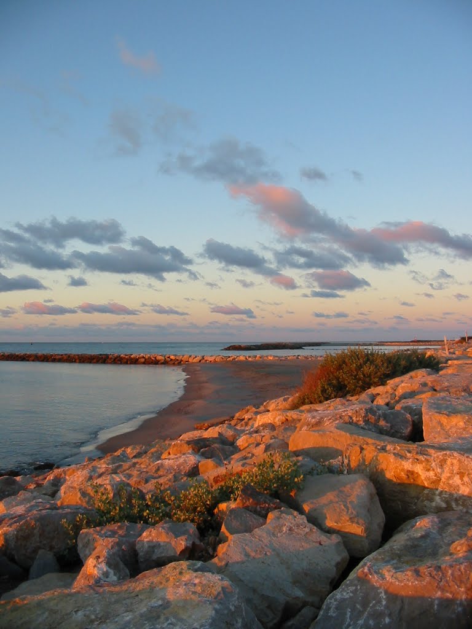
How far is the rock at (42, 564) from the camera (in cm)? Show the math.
Opposite edges: (29, 568), (59, 568)
Real span: about 28.2 cm
Span in the image = 59 - 29 = 30 px
Focal length: about 510 px
Distance = focal length * real span / span in the image = 510 * 28.2 / 30 = 479.4 cm
